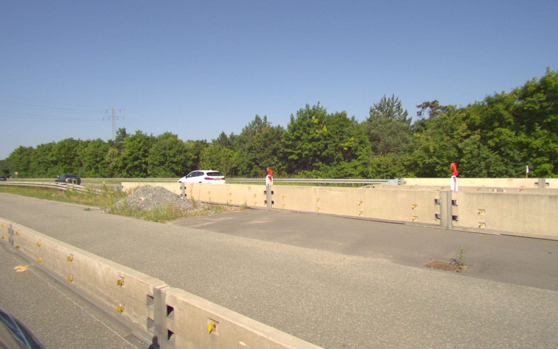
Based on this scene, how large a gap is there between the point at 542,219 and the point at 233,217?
7678 millimetres

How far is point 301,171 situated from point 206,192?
22.0 meters

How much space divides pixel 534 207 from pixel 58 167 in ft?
307

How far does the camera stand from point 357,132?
32.0 meters

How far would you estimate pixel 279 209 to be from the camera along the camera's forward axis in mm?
11269

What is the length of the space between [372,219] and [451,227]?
1.97 meters

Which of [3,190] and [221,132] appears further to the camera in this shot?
[221,132]

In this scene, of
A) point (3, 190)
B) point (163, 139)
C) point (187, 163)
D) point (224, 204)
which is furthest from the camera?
point (163, 139)

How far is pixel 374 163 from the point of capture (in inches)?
1195

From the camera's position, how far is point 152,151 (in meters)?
49.2

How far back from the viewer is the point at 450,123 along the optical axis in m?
27.6

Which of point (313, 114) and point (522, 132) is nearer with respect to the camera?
point (522, 132)

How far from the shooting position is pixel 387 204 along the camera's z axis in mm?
8479

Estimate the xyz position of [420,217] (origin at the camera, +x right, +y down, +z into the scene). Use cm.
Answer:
(346, 102, 796)

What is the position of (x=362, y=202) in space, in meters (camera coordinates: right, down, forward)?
(2.32, 0.76, 9.00)

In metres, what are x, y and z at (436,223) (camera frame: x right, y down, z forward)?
(3.72, 1.12, 7.69)

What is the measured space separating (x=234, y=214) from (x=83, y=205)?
10.5 m

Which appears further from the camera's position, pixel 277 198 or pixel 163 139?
pixel 163 139

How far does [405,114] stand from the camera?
4507cm

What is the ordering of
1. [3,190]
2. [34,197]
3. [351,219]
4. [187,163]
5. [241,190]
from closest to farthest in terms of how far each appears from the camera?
[351,219]
[241,190]
[34,197]
[3,190]
[187,163]

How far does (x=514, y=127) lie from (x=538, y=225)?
23116mm

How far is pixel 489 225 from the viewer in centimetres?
691

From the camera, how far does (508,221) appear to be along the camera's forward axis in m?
6.69
